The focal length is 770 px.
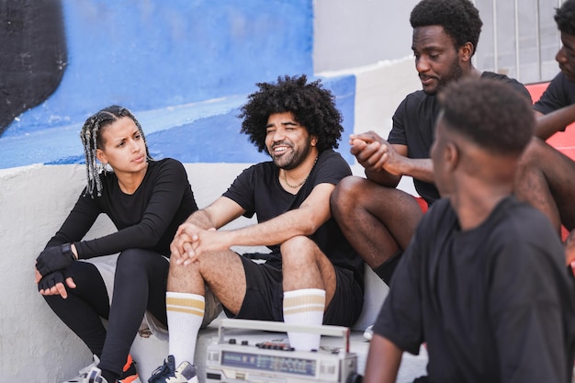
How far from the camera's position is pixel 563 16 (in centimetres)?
290

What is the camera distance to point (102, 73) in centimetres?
526

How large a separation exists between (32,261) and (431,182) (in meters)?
1.99

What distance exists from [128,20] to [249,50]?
0.94 m

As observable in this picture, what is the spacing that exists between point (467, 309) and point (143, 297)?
5.83 ft

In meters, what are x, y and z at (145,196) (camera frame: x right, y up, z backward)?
(-0.71, -0.02, -3.84)

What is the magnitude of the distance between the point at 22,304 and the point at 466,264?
2.56 m

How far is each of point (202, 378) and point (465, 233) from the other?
6.08ft

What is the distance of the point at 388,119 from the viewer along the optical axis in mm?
5660

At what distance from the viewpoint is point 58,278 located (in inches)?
140

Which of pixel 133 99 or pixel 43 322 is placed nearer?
pixel 43 322

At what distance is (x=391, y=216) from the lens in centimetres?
317

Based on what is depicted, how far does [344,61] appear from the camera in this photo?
5965 mm

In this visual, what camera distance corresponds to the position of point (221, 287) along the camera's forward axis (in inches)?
131

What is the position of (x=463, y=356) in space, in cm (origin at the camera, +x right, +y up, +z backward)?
(44, -42, -195)

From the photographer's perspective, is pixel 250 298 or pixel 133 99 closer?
pixel 250 298

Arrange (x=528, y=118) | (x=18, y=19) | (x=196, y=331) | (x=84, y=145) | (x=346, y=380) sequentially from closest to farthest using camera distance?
(x=528, y=118), (x=346, y=380), (x=196, y=331), (x=84, y=145), (x=18, y=19)

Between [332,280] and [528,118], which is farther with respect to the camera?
[332,280]

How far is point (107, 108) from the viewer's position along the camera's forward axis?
12.9 ft

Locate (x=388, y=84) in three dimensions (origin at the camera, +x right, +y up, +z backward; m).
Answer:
(0.74, 0.79, -5.66)

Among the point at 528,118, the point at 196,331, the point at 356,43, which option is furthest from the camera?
the point at 356,43

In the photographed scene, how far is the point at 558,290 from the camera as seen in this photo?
5.94 ft

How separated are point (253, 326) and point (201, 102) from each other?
335 cm
